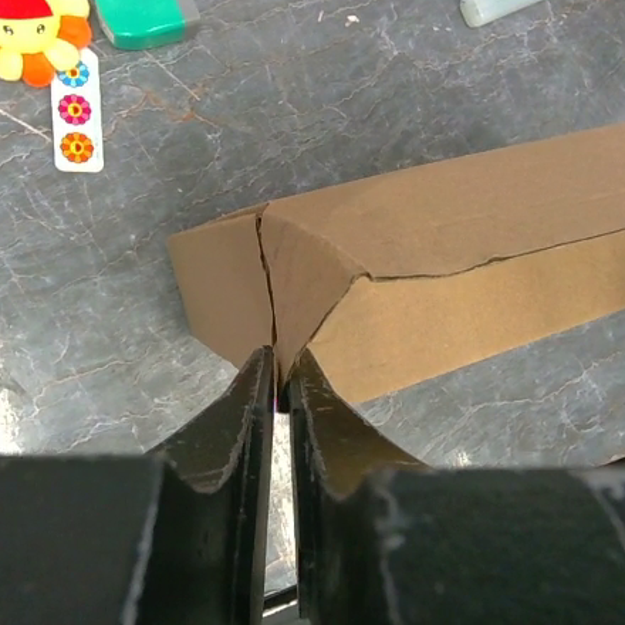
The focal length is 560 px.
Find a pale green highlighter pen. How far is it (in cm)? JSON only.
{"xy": [485, 4], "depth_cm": 38.9}
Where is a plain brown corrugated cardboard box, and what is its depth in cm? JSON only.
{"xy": [459, 235], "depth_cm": 13.6}
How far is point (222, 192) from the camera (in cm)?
33.8
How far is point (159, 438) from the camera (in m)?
0.32
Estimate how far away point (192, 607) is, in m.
0.05
